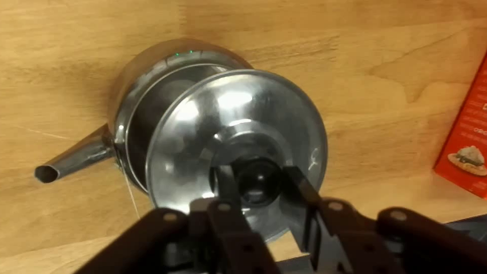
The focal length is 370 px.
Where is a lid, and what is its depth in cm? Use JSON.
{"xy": [243, 116], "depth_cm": 17.8}
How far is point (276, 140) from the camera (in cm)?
18.0
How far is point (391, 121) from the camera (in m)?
0.353
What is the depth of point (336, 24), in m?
0.303
